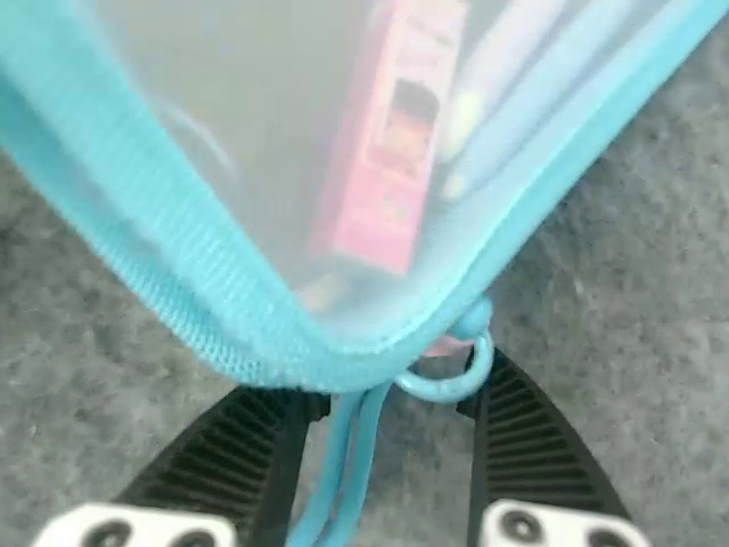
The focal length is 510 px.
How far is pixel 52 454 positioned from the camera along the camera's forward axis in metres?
0.138

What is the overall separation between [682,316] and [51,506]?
19.5cm

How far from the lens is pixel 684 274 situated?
6.52 inches

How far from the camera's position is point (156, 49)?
0.447ft

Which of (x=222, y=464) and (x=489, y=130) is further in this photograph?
(x=489, y=130)

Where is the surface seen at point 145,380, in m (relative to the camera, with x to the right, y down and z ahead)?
(-0.063, 0.029, 0.141)

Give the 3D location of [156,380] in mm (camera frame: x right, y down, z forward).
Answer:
(-60, 29, 141)

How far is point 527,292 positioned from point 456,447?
52 millimetres

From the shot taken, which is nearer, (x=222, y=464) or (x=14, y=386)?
(x=222, y=464)

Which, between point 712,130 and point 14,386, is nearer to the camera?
point 14,386

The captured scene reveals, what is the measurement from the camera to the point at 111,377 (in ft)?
0.457

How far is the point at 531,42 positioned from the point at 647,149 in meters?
0.050

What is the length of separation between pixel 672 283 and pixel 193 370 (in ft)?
0.490

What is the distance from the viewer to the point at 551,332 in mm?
159

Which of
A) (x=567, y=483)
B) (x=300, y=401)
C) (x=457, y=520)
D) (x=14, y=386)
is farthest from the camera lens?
(x=457, y=520)

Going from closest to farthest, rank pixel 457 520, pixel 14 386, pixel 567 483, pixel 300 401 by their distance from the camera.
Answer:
pixel 567 483
pixel 300 401
pixel 14 386
pixel 457 520

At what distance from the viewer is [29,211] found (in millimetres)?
135

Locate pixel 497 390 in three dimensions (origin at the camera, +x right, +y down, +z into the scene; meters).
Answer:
(0.026, 0.025, 0.110)

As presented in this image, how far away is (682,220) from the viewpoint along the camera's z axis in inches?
6.50

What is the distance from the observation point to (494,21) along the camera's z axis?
15.3 centimetres

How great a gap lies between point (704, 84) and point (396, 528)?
16.9cm

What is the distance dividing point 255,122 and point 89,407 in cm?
8.9

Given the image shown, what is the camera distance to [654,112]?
0.162 m
